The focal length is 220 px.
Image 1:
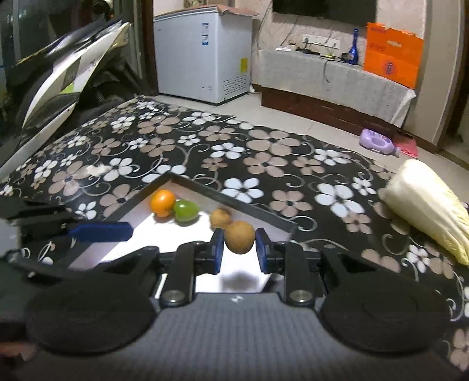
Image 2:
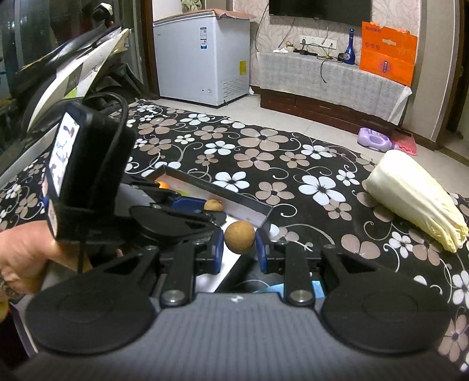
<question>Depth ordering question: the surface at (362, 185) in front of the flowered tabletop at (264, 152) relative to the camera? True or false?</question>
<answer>True.</answer>
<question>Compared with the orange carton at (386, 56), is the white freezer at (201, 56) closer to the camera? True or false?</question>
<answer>False.</answer>
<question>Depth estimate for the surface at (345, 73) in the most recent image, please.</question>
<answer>Depth: 128.6cm.</answer>
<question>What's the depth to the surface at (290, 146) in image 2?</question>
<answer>Depth: 43.1cm.</answer>
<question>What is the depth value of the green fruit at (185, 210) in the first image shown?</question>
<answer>24.8cm from the camera.</answer>
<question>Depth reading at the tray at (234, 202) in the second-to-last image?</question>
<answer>Roughly 23.8cm from the viewpoint.</answer>
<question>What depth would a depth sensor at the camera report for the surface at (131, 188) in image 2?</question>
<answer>The camera is 17.8cm from the surface at (131, 188) in image 2.</answer>
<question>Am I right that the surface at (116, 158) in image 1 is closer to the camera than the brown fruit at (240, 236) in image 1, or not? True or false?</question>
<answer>False.</answer>
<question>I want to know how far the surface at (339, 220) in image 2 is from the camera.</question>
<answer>Estimated at 27.6cm.</answer>
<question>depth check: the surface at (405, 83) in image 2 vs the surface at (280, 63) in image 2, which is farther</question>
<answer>The surface at (280, 63) in image 2 is deeper.</answer>
